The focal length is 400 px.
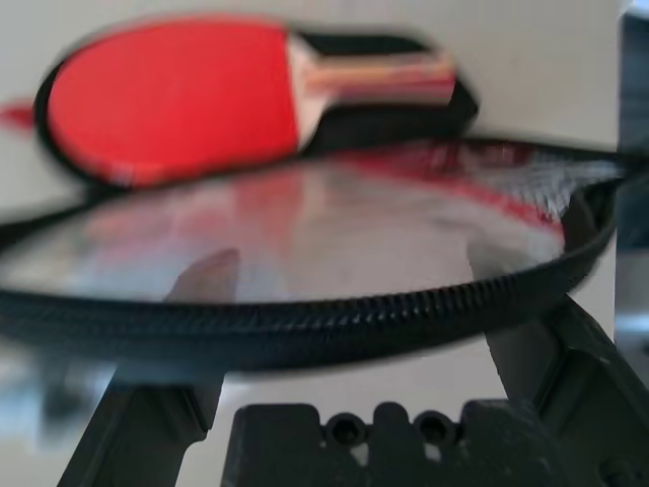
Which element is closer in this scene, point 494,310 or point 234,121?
point 494,310

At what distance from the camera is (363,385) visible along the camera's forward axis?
7.90 inches

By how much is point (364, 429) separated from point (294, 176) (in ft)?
0.656

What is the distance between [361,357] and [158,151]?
0.218m

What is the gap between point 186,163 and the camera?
0.240 m

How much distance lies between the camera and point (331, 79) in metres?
0.282

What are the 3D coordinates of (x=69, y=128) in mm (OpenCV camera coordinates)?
(-160, -73, 245)

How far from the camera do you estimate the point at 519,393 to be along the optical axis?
0.084 meters

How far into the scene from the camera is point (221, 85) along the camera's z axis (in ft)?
0.890

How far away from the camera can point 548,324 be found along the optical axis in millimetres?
77

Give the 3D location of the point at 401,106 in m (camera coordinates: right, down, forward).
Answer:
(0.053, -0.099, 0.284)

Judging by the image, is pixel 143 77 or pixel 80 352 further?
pixel 143 77

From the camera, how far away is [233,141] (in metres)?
0.253

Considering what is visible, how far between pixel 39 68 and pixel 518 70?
1.284ft

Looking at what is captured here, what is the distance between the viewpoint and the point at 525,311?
0.078 metres

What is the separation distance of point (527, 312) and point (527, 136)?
28.1 centimetres

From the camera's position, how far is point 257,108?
26.7 centimetres

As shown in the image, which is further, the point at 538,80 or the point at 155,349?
the point at 538,80

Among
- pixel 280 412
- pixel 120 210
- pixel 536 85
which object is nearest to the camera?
pixel 280 412

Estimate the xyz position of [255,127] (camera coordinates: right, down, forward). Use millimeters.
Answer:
(-47, -77, 260)

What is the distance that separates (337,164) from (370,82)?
7.7 centimetres

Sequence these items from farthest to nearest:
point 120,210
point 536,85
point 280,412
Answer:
point 536,85
point 120,210
point 280,412

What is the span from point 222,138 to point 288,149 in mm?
42
